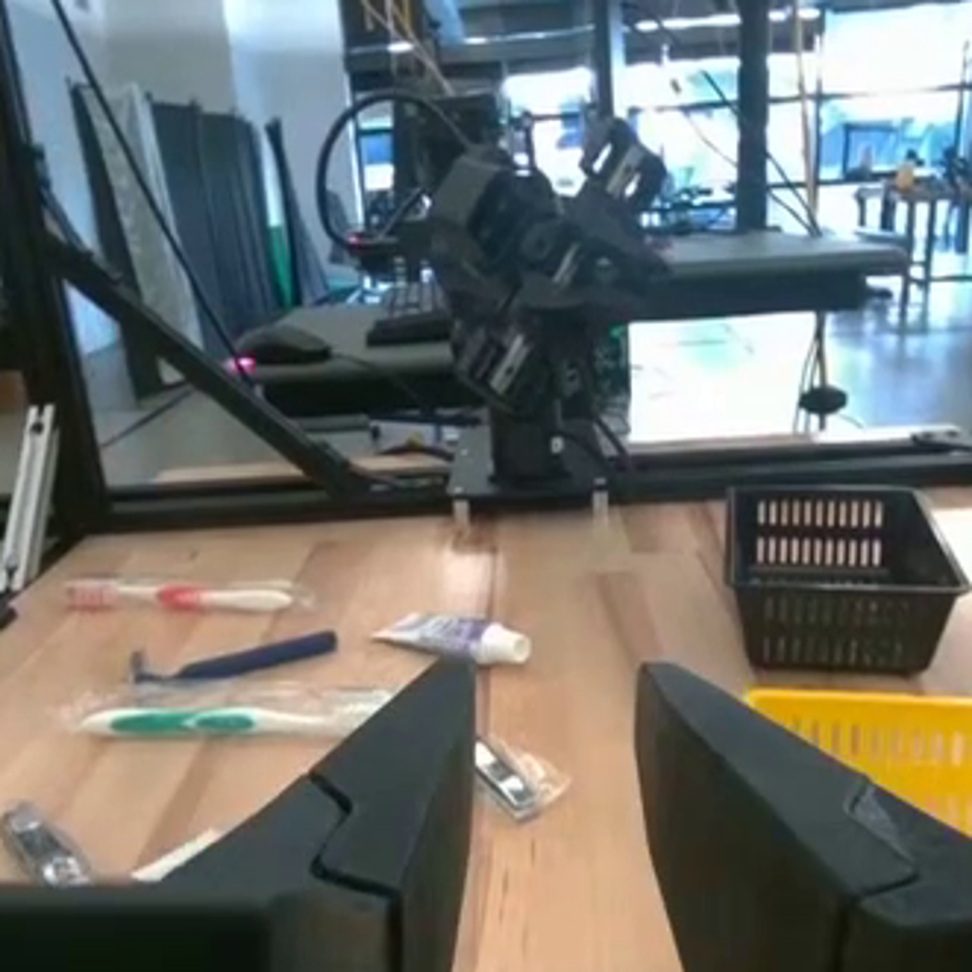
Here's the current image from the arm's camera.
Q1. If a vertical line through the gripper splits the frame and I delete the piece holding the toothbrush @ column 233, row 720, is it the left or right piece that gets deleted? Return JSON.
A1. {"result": "left"}

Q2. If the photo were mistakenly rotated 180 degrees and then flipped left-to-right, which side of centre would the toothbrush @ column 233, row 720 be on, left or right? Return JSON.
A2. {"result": "left"}

